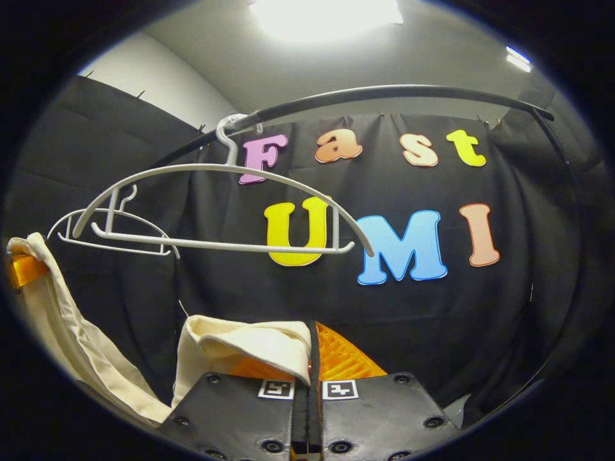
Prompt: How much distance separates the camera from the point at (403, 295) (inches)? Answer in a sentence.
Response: The point at (403, 295) appears at a camera distance of 25.6 inches.

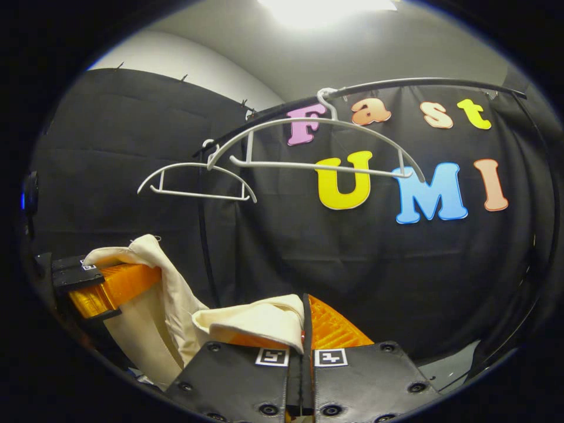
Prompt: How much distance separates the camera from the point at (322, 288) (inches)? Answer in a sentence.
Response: The point at (322, 288) appears at a camera distance of 30.9 inches.

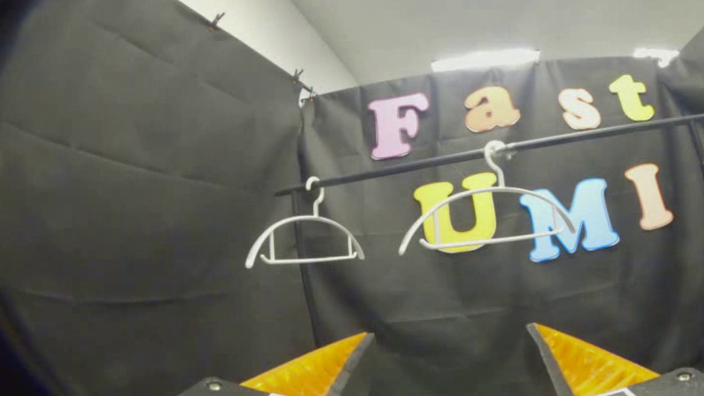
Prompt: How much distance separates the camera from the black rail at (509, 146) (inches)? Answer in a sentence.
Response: The black rail at (509, 146) appears at a camera distance of 19.7 inches.

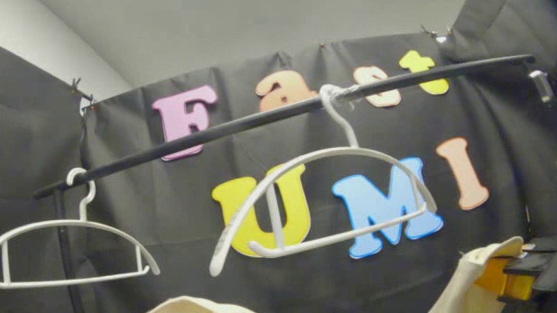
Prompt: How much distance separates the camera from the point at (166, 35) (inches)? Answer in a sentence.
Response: The point at (166, 35) appears at a camera distance of 97.9 inches.

